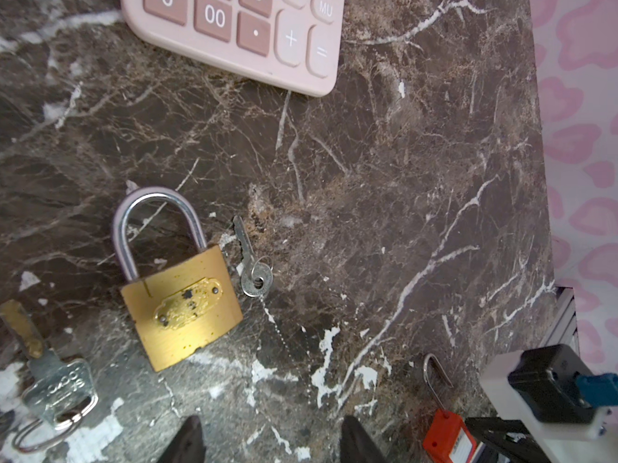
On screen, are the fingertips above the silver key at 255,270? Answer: No.
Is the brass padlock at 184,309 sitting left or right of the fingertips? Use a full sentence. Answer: Measured against the claw, the brass padlock at 184,309 lies left.
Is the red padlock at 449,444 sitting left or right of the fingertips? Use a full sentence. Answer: Measured against the claw, the red padlock at 449,444 lies right.
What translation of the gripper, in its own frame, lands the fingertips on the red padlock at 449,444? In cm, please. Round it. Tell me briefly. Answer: It's 16 centimeters right, 17 centimeters down and 11 centimeters forward.
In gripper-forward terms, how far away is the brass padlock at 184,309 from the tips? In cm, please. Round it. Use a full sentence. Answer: In the pointing direction, the distance still to close between the jaws and the brass padlock at 184,309 is 5 centimeters.
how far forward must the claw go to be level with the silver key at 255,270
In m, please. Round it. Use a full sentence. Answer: The forward offset of the silver key at 255,270 from the gripper's fingertips along the approach axis is 0.09 meters.
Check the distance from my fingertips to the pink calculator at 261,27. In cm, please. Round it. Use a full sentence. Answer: The gap from the gripper tips to the pink calculator at 261,27 is around 17 centimeters.
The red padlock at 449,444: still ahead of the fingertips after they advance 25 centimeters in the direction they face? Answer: No.
